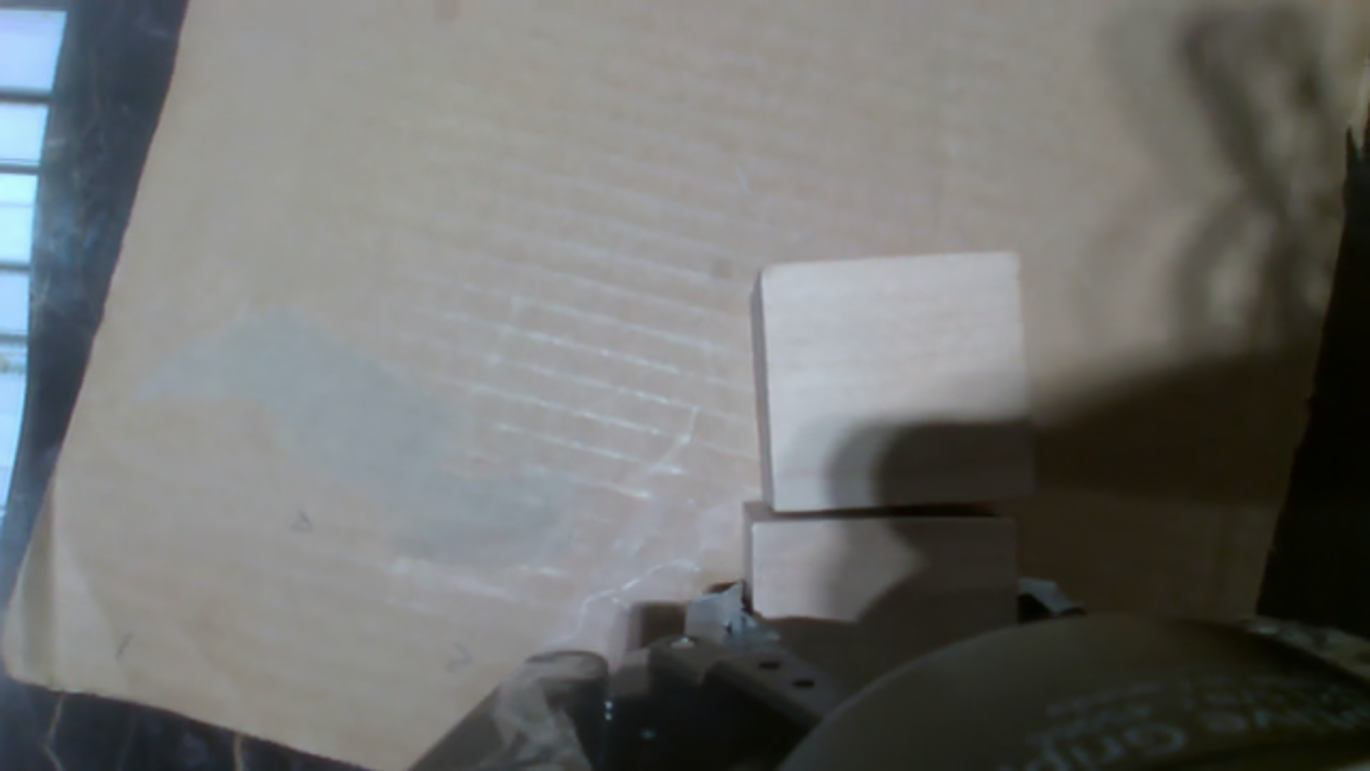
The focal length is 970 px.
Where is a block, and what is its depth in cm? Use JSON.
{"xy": [887, 335], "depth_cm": 18.9}
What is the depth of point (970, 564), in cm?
17.9
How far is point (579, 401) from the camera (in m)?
0.24
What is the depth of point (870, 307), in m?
0.19
